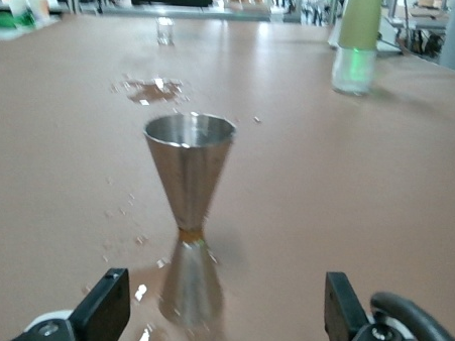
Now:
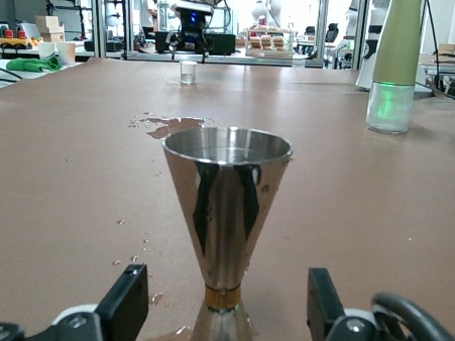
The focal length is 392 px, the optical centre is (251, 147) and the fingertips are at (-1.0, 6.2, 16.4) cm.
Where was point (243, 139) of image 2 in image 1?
[203, 122]
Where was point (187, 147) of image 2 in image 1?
[161, 130]
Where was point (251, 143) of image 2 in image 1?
[209, 125]
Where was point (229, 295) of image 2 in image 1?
[196, 234]
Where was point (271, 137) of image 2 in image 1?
[223, 121]
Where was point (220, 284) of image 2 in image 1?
[188, 227]
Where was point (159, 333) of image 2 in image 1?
[146, 264]
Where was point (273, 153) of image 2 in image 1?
[224, 133]
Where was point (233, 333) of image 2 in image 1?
[199, 261]
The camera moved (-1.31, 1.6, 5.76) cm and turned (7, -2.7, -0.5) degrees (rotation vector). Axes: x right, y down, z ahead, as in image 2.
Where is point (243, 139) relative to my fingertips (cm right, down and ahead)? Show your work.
In image 1: (203, 122)
Lens distortion: small
Without the rotation = (203, 122) rotated by (-7, 2.7, 0.5) degrees = (222, 170)
Parallax in y = 170 - 139 = 31 px
Pixels from centre = 170 - 147 = 23 px
Depth = (focal length * move down - pixels from centre * move ahead) / parallax = (392 * 1.6 - 23 * 5.76) / 31 = (627.2 - 132.48) / 31 = 494.72 / 31 = 16.0 cm
Right of the camera = (x - centre x) * depth / focal length = (243 - 251) * 16.0 / 392 = -0.3 cm
Down from the camera = (y - centre y) * depth / focal length = (139 - 147) * 16.0 / 392 = -0.3 cm
From the fingertips = (right, down, depth) - fingertips = (-0.3, -0.3, 16.0) - (-1.0, 6.2, 16.4) = (0.7, -6.5, -0.4) cm
Between the fingers? no
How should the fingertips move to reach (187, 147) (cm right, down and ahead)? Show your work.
In image 1: (161, 130)
Lens distortion: small
Without the rotation = (161, 130) rotated by (-7, 2.7, 0.5) degrees = (180, 177)
Parallax in y = 177 - 147 = 30 px
Pixels from centre = 177 - 147 = 30 px
Depth = (focal length * move down - pixels from centre * move ahead) / parallax = (392 * 1.6 - 30 * 5.76) / 30 = (627.2 - 172.8) / 30 = 454.4 / 30 = 15.1 cm
Right of the camera = (x - centre x) * depth / focal length = (187 - 251) * 15.1 / 392 = -2.5 cm
Down from the camera = (y - centre y) * depth / focal length = (147 - 147) * 15.1 / 392 = 0.0 cm
From the fingertips = (right, down, depth) - fingertips = (-2.5, 0.0, 15.1) - (-1.0, 6.2, 16.4) = (-1.5, -6.2, -1.3) cm
Between the fingers? no
